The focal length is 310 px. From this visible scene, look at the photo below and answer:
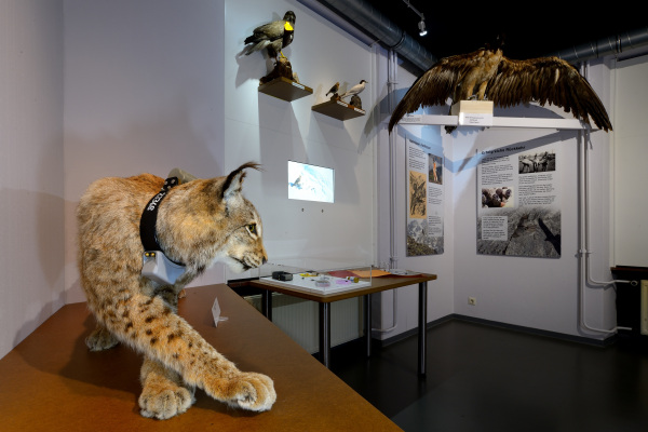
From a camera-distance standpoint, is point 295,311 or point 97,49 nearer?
point 97,49

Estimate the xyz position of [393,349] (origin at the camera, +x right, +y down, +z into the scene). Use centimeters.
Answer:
(77, 148, 339)

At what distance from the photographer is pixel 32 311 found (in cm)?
103

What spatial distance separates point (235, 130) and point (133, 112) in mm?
832

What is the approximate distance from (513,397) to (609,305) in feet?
7.23

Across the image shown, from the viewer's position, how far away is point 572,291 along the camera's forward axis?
3.70 metres

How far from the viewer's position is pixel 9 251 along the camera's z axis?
83 cm

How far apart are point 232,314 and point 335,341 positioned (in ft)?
7.00

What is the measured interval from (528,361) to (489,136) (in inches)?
114

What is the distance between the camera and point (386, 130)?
3656mm

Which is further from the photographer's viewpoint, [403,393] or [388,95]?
[388,95]

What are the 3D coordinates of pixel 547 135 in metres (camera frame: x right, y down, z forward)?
(2.84, -1.02, 3.89)

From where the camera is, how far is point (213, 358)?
0.61m

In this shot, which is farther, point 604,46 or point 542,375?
point 604,46

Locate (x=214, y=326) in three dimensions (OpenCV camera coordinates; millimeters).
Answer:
(-410, 414, 1144)

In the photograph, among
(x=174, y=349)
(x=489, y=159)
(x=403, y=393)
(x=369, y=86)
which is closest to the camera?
(x=174, y=349)

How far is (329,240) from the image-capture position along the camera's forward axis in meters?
3.08

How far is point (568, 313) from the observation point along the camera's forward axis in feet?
12.2

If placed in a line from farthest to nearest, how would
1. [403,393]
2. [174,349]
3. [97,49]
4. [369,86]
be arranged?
1. [369,86]
2. [403,393]
3. [97,49]
4. [174,349]

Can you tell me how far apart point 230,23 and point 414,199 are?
9.03ft

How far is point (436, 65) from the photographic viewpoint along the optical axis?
293 centimetres

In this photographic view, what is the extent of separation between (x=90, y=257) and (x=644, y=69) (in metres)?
5.33

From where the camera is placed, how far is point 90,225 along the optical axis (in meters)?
0.71
